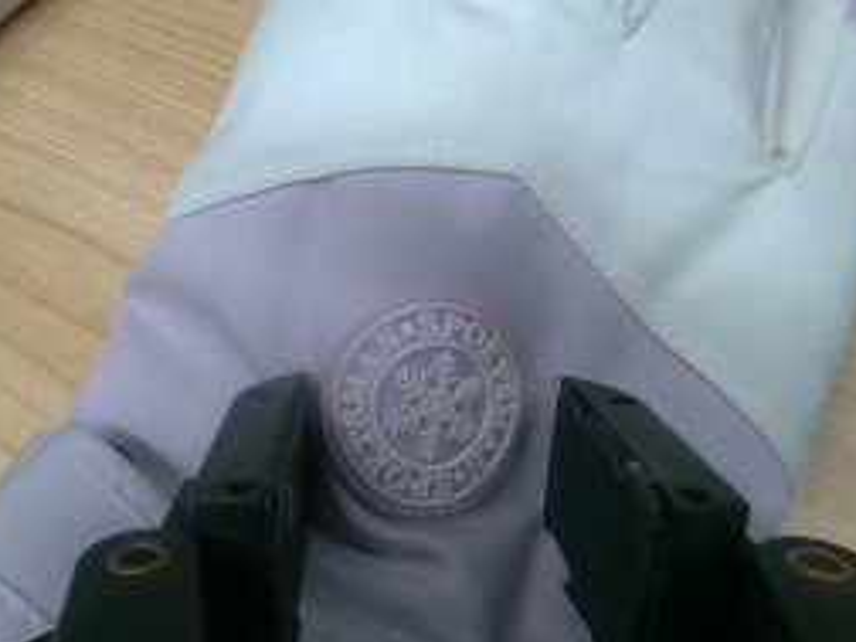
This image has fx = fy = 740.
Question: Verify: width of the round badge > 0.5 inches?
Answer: Yes.

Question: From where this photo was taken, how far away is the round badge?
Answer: 3.8 inches.

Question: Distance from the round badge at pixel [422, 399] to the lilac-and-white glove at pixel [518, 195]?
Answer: 1.2 inches.

